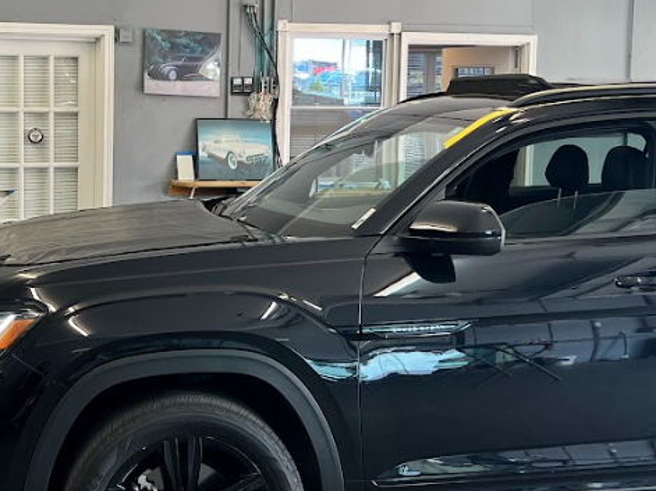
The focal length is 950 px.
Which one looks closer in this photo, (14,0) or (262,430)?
(262,430)

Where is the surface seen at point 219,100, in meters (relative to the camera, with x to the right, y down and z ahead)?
(-0.74, -0.98, 6.34)

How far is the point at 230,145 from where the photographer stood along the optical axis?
6.33 meters

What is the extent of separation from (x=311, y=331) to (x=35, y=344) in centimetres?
81

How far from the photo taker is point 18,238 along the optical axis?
10.7 ft

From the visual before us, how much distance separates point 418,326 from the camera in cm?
297

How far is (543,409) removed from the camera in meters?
3.10

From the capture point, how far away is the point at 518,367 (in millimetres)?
3054

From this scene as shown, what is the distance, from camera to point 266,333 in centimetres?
282

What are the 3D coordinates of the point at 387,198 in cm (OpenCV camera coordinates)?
(19, -16, 312)

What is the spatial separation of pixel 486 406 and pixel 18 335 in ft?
4.68

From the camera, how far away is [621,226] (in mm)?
3257

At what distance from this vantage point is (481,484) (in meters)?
3.09

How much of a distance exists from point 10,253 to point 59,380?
1.85 ft

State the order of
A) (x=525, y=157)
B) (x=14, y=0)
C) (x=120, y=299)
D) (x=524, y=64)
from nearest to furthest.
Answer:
(x=120, y=299)
(x=525, y=157)
(x=14, y=0)
(x=524, y=64)

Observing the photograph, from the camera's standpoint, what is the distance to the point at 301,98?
6.63 m

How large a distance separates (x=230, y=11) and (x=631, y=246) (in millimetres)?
3805

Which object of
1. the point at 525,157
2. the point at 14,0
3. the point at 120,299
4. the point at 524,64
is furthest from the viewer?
the point at 524,64

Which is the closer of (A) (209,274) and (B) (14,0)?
(A) (209,274)

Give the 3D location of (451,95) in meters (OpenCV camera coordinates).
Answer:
(0.48, -0.59, 3.79)

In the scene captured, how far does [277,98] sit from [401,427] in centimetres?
387

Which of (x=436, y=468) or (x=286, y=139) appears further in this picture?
(x=286, y=139)

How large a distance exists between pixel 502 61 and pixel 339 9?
153 cm
